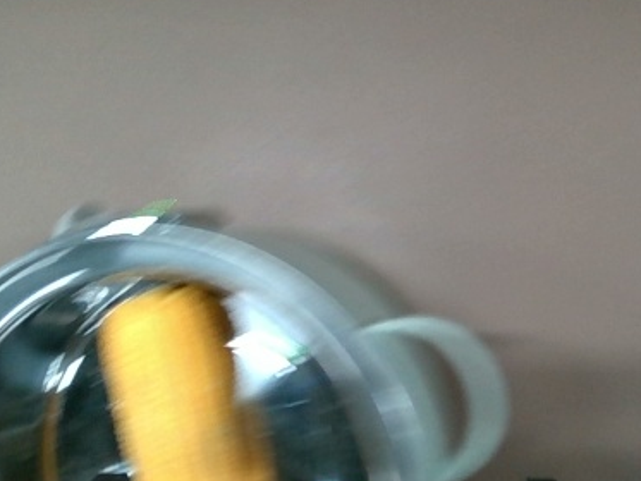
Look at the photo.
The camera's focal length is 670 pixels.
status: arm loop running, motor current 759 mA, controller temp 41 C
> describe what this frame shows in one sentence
A blurry wrist-cam view of a shiny metal-rimmed pot with a pale loop handle, with a yellow-orange corn-like object over it, against a plain brownish background.
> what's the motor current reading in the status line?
The motor current is 759 mA.
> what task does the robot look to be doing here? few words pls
possibly handling food in a pot
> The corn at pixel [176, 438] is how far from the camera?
~30.3 centimetres
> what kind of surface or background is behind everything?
It's a plain, smooth surface in a brownish-grey tone.
